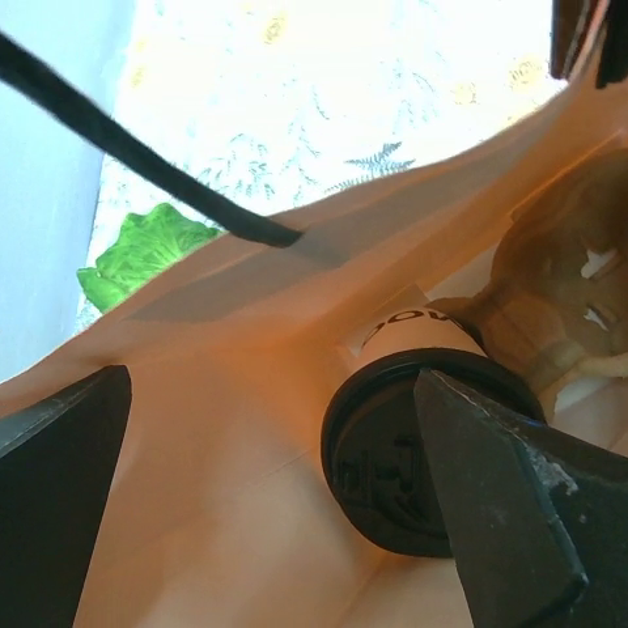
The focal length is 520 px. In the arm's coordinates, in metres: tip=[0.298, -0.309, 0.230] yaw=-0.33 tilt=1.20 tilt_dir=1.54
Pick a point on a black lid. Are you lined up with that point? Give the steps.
Black lid: pixel (376, 470)
Going straight down, the gripper lands at: (359, 392)
Error right in the picture ~ -0.002 m
Error up in the picture ~ -0.029 m
Picture right, in the arm's axes = (cos(yaw), sin(yaw)) = (cos(-0.33), sin(-0.33)) = (0.946, -0.324)
Picture up, in the arm's axes = (-sin(yaw), cos(yaw)) = (0.324, 0.946)
Move = error right * picture right + error up * picture up = -0.002 * (0.946, -0.324) + (-0.029) * (0.324, 0.946) = (-0.011, -0.027) m
Target = tip + move = (0.298, -0.309) + (-0.011, -0.027) = (0.287, -0.336) m
Distance to move = sqrt((-0.011)**2 + (-0.027)**2) = 0.029 m
Lined up (within 0.02 m)? 0.029 >= 0.02, so no
